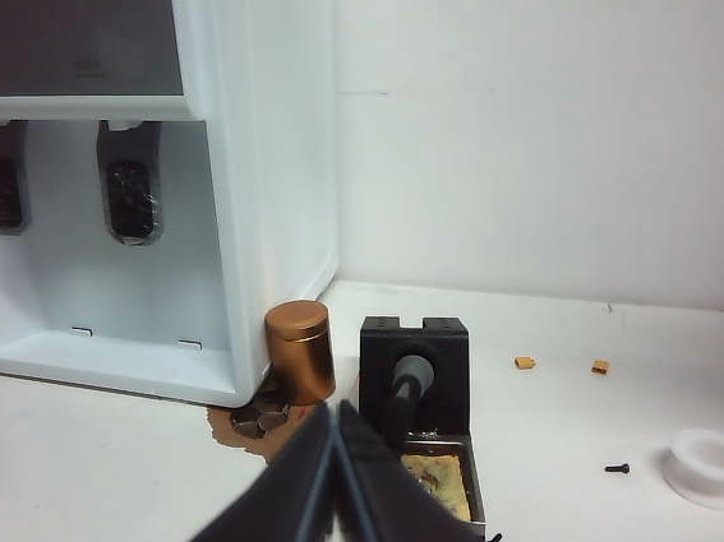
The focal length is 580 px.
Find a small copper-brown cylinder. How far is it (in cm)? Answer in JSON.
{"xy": [296, 325], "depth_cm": 40.9}
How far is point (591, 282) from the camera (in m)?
0.56
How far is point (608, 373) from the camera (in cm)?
45.2
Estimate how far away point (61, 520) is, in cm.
33.4
